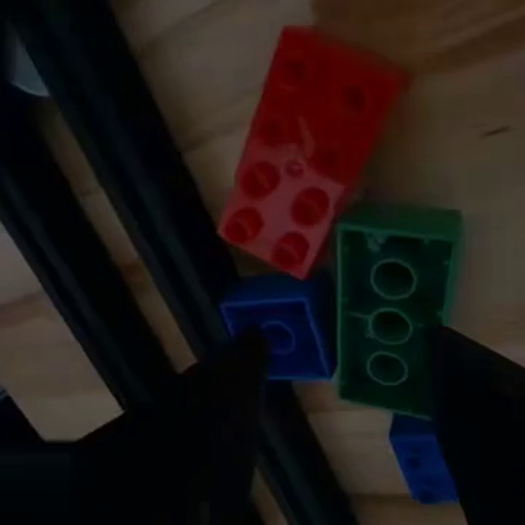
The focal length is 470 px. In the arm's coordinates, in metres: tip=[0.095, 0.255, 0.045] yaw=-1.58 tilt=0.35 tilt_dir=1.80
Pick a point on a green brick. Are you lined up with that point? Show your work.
Green brick: at (398, 241)
Where the gripper would land: (376, 292)
Error right in the image ≈ 0.005 m
Error up in the image ≈ 0.015 m
Image right, in the arm's axes = (cos(yaw), sin(yaw)) = (cos(-1.58), sin(-1.58)) = (-0.009, -1.000)
Image up, in the arm's axes = (-sin(yaw), cos(yaw)) = (1.000, -0.009)
Move = error right · image right + error up · image up = 0.005 · (-0.009, -1.000) + 0.015 · (1.000, -0.009) = (0.015, -0.005) m
Target = tip + move = (0.095, 0.255) + (0.015, -0.005) = (0.110, 0.250) m
Distance to move = √(0.015² + (-0.005)²) = 0.016 m
Lined up (within 0.02 m)? 0.016 < 0.02, so yes
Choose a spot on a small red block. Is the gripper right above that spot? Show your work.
Small red block: at (334, 88)
Where the gripper would land: (376, 292)
Error right in the image ≈ -0.013 m
Error up in the image ≈ 0.055 m
Image right, in the arm's axes = (cos(yaw), sin(yaw)) = (cos(-1.58), sin(-1.58)) = (-0.009, -1.000)
Image up, in the arm's axes = (-sin(yaw), cos(yaw)) = (1.000, -0.009)
Move = error right · image right + error up · image up = -0.013 · (-0.009, -1.000) + 0.055 · (1.000, -0.009) = (0.055, 0.013) m
Target = tip + move = (0.095, 0.255) + (0.055, 0.013) = (0.150, 0.268) m
Distance to move = √(0.055² + 0.013²) = 0.057 m
Lined up (within 0.02 m)? 0.057 ≥ 0.02, so no
